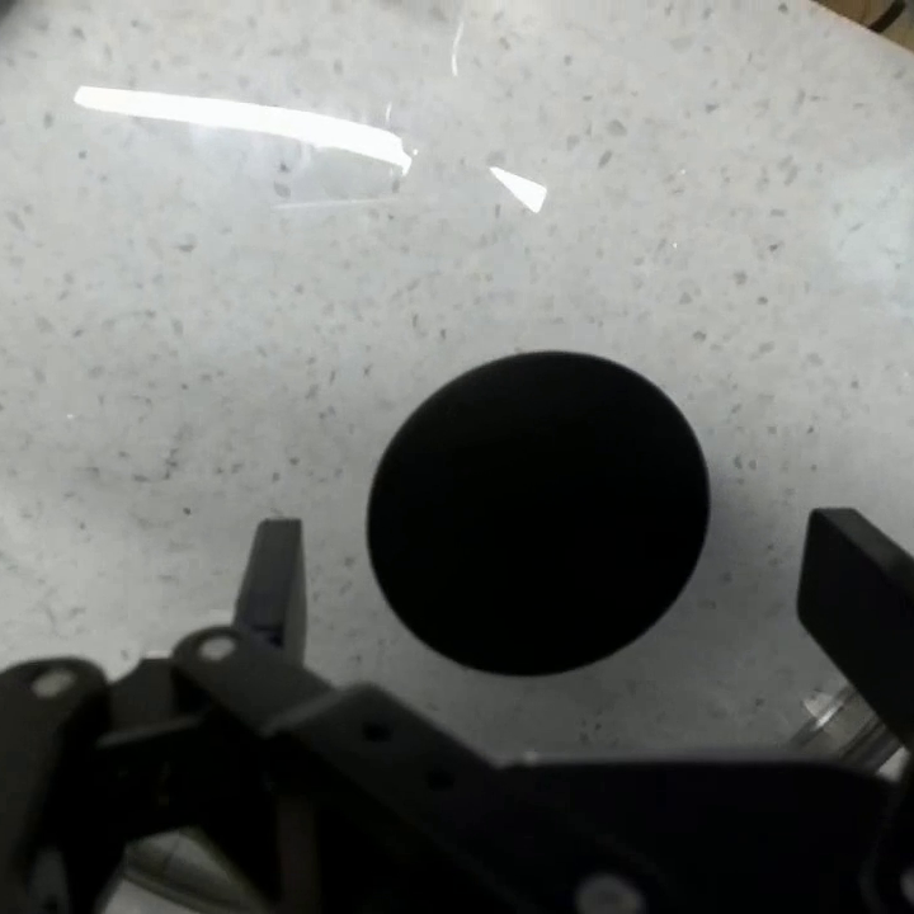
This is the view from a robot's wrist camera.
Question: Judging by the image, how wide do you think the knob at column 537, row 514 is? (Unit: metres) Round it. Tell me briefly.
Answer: The real-world width of the knob at column 537, row 514 is close to 0.06 metres.

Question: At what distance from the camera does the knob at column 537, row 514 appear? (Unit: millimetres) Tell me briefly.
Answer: The knob at column 537, row 514 is at a depth of 151 millimetres.

